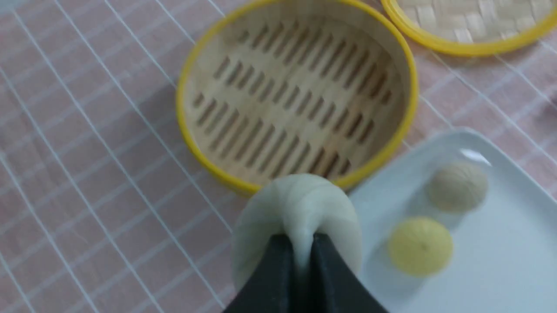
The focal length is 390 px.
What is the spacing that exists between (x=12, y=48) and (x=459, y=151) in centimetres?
51.6

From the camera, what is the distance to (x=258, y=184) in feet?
1.210

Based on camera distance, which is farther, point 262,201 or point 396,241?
point 396,241

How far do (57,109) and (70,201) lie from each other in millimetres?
110

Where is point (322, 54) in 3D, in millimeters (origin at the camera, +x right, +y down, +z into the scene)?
(44, -112, 413)

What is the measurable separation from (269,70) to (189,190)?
0.487 ft

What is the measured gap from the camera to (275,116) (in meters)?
0.392

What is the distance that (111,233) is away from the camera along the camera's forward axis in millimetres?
392

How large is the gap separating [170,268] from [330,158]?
0.187 m

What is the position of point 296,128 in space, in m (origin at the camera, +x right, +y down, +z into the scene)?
(0.015, -0.032, 0.386)

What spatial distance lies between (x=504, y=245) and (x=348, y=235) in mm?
313

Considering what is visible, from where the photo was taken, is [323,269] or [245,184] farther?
[245,184]

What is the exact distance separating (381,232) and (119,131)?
292 mm

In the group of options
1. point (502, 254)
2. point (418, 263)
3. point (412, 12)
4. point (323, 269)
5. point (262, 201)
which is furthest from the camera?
point (412, 12)

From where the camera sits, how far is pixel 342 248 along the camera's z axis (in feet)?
0.388

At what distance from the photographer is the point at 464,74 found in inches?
16.56

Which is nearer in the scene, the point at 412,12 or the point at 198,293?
the point at 198,293

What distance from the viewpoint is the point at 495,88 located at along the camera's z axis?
413mm

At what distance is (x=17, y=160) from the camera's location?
16.58 inches

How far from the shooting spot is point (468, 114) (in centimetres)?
40.7

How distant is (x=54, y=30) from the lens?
47.4 cm

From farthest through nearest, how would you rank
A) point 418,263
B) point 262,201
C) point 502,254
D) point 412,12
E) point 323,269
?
point 412,12
point 502,254
point 418,263
point 262,201
point 323,269

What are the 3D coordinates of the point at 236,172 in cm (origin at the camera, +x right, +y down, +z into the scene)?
(-4.2, 1.1, 37.4)
